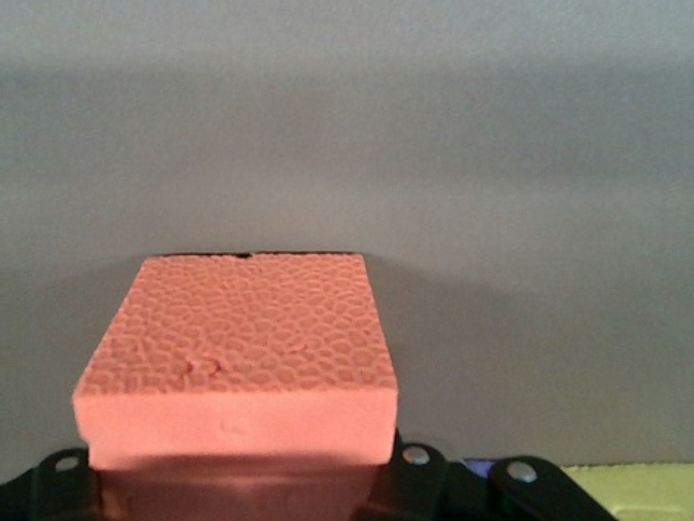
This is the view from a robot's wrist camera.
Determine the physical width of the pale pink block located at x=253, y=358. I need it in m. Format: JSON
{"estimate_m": 0.060}
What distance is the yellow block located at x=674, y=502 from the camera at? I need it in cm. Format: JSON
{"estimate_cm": 17.0}
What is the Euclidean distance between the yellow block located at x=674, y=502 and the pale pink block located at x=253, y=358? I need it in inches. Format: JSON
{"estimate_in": 5.8}
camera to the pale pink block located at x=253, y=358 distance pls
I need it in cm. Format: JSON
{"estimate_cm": 11.4}
